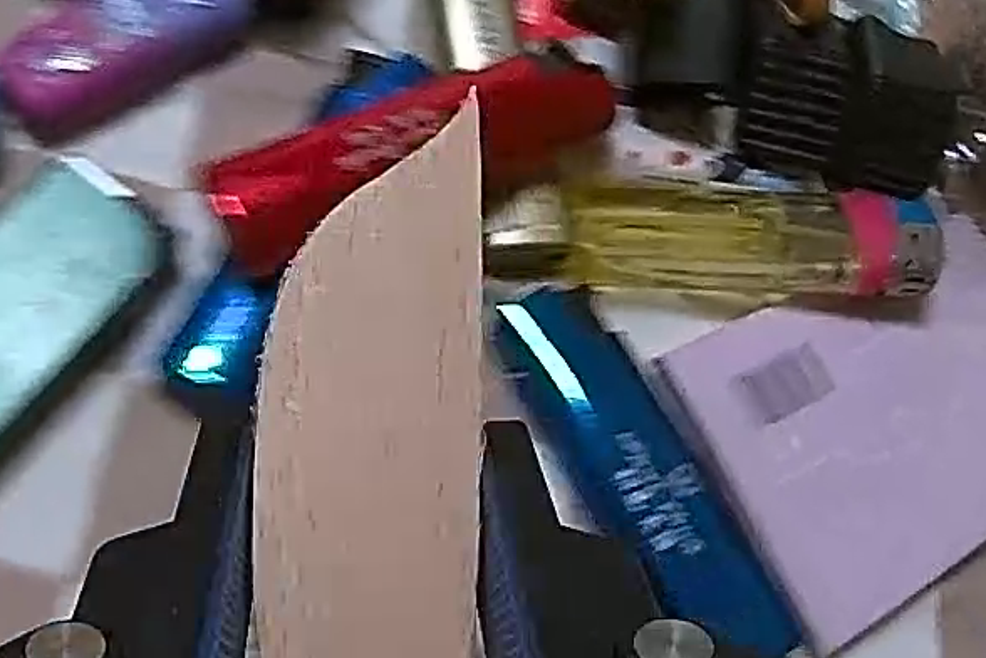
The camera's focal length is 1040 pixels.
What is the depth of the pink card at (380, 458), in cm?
11.6
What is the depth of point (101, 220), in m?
0.178
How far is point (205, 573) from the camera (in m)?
0.091
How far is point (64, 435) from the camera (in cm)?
16.7
